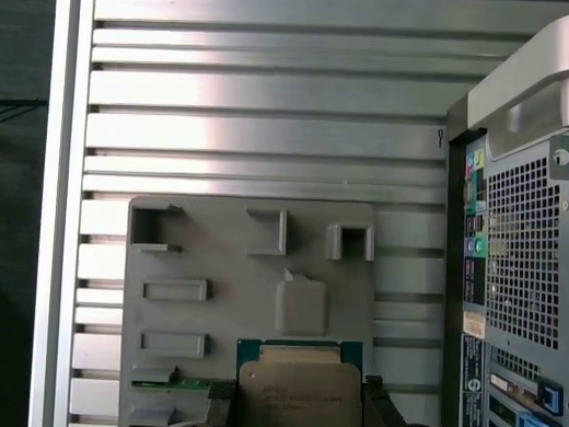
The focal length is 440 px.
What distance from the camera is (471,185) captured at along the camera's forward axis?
36.0cm

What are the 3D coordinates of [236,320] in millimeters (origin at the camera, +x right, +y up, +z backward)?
(-41, -93, -373)

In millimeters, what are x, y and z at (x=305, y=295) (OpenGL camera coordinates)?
(12, -45, -237)

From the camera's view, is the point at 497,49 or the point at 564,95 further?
the point at 497,49

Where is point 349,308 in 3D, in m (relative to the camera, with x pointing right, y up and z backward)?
(0.056, -0.082, -0.376)

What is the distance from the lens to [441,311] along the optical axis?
15.09 inches

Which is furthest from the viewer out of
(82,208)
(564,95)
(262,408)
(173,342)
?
(82,208)

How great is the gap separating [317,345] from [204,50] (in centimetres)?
32.3

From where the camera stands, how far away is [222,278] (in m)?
0.38

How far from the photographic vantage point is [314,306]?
23.7 cm

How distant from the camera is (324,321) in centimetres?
23.7

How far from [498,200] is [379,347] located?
0.16 m

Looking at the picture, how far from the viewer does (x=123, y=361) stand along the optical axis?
0.37 meters

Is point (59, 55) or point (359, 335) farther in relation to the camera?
point (59, 55)

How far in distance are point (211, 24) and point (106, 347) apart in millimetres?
309

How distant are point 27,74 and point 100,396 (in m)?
1.25

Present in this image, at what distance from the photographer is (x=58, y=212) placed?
39.0cm

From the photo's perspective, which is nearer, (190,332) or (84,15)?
(190,332)

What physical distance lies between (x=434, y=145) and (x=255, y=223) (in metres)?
0.18

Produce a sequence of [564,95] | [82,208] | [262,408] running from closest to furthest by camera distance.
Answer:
[262,408] → [564,95] → [82,208]

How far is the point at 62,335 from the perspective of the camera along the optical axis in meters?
0.38

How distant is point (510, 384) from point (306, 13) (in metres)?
0.35

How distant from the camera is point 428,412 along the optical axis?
1.232 feet
